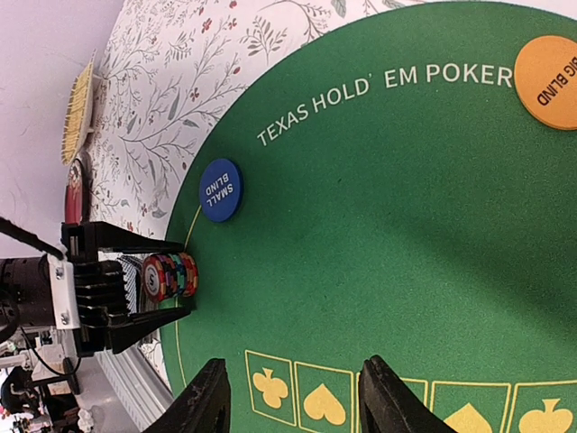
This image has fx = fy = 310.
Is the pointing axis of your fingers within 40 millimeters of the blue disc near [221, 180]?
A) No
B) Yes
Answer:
A)
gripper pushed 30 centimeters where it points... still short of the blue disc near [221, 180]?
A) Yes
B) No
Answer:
B)
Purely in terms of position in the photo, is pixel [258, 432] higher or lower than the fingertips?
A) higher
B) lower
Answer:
B)
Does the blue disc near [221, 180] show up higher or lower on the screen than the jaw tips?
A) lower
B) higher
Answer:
B)
